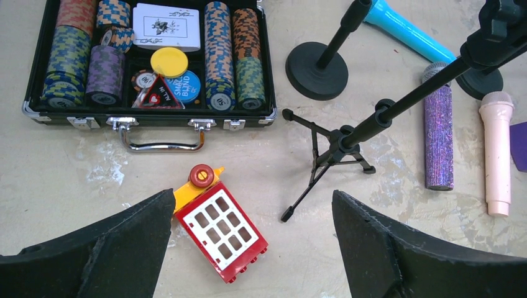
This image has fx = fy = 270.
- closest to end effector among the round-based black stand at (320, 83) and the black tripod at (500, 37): The black tripod
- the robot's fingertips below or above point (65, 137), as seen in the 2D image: Below
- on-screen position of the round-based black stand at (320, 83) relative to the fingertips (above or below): Above
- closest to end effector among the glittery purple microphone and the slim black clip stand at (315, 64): The slim black clip stand
